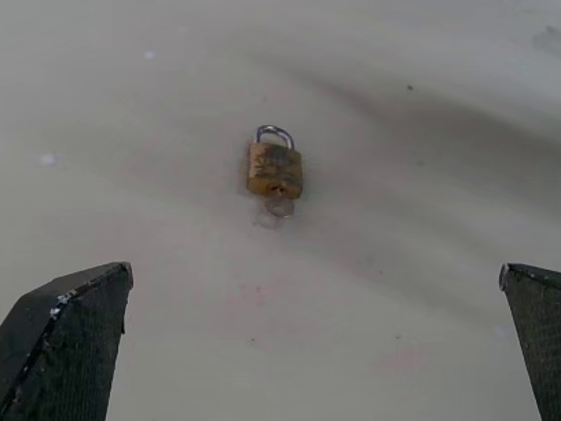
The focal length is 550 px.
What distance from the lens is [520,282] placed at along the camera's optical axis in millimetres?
98

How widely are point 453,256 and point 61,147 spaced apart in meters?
0.164

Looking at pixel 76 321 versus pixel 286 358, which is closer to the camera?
pixel 76 321

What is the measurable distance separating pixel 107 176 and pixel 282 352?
9.4 cm

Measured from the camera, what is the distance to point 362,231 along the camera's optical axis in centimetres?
22.4

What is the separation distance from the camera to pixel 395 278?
211 millimetres

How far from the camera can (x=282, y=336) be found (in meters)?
0.178

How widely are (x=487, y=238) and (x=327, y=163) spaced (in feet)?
0.258

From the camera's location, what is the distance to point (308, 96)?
0.283 metres

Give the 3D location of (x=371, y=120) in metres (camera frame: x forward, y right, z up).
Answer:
(0.285, 0.047, 0.046)

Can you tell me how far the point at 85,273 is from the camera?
90 millimetres

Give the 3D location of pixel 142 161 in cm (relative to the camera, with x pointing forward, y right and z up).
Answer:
(21.6, -5.5, 1.9)

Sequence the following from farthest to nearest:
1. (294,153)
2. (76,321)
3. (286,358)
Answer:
1. (294,153)
2. (286,358)
3. (76,321)

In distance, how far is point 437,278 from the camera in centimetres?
21.7

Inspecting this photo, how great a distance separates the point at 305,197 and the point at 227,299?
65 mm

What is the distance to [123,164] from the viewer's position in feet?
0.694

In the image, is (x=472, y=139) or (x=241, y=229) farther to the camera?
(x=472, y=139)

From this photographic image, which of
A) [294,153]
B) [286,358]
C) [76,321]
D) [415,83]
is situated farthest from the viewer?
[415,83]

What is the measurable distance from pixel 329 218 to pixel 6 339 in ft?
0.551

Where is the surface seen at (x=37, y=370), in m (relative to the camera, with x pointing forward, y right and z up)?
(0.063, -0.029, -0.019)

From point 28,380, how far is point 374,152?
0.731ft

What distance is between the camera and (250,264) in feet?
0.644

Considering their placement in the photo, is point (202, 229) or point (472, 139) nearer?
point (202, 229)
